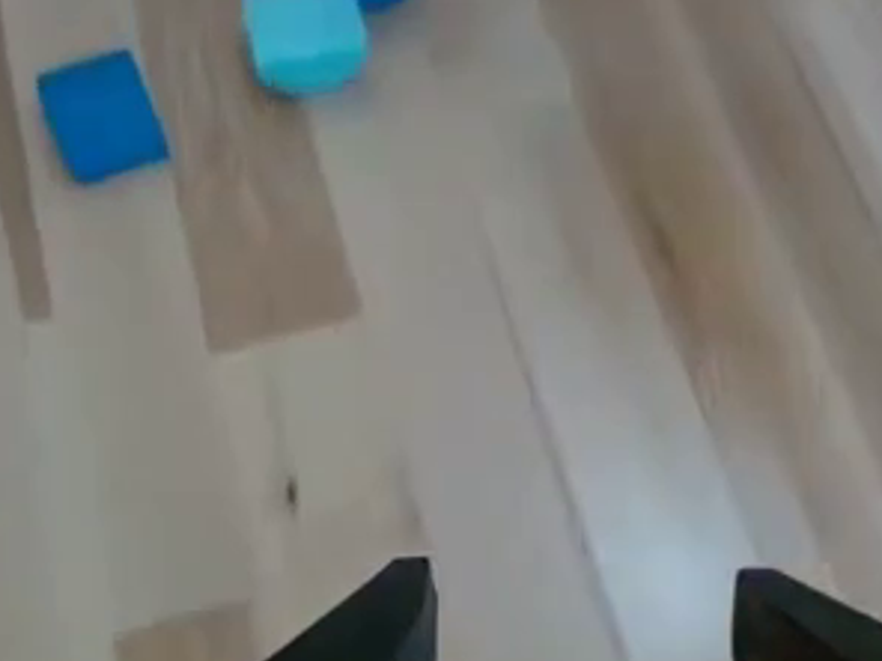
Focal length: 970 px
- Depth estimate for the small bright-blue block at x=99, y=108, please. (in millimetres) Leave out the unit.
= 296
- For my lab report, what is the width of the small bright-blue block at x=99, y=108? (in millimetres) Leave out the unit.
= 30
